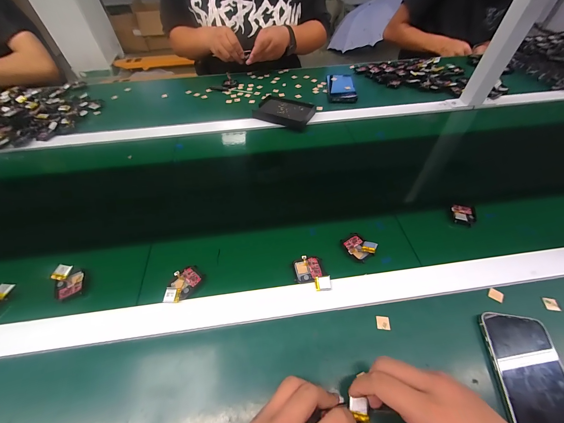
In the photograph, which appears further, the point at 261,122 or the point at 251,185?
the point at 251,185

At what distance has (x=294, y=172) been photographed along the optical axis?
115.9 cm

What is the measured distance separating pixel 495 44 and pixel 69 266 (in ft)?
3.080

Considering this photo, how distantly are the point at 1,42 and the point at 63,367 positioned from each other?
39.66 inches

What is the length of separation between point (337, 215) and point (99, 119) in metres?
0.920

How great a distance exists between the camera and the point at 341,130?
0.621 metres

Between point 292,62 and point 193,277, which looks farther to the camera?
point 292,62

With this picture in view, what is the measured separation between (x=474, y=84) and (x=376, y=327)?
2.202ft

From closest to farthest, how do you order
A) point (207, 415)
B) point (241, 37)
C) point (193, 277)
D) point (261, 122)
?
point (207, 415)
point (193, 277)
point (261, 122)
point (241, 37)

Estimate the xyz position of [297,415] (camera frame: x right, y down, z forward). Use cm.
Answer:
(1.3, 17.7, 21.2)

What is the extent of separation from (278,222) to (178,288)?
2.941 feet

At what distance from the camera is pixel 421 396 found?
0.199 m

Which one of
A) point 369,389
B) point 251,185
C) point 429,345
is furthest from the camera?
point 251,185

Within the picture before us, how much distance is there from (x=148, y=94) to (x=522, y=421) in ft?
3.210

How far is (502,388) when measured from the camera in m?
0.264

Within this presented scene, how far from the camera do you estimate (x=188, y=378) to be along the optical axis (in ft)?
0.918

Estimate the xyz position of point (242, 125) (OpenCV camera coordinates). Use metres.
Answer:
(-0.098, -0.214, 0.609)

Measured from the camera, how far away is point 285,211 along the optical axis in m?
1.211

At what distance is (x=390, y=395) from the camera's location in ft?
0.688

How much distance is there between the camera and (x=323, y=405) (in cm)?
23.2

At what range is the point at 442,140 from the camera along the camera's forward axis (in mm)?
738

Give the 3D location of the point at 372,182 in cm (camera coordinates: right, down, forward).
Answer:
(37.4, -12.1, 101.3)

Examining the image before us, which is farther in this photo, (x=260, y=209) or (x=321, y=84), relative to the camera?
(x=260, y=209)
